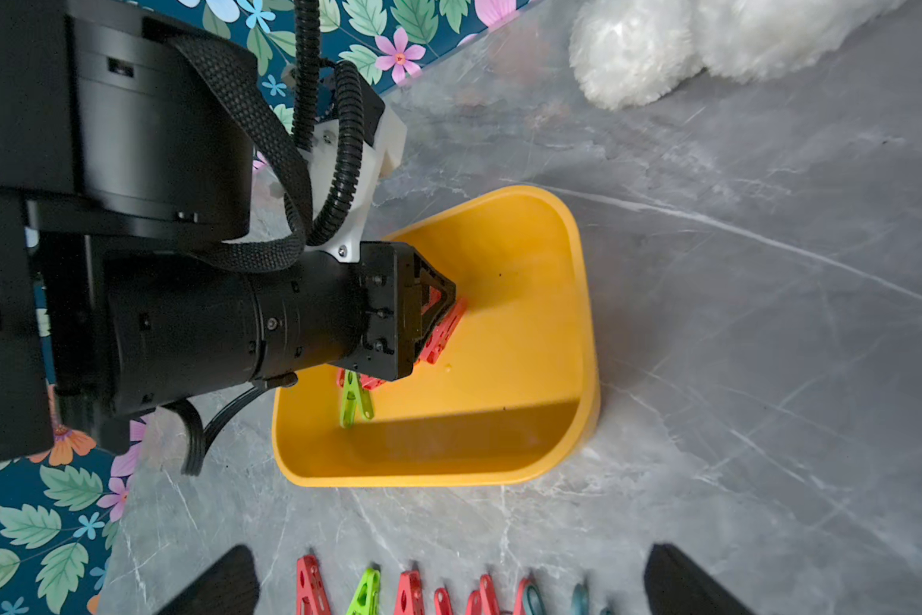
what's the forward distance to the green clothespin located at <362, 609> from the fingertips along the gripper's pointing direction
I need it in metres.
0.112
Operator question: is the green clothespin located at <362, 609> on the right of the gripper? Write 1 for yes and 0 for no.
0
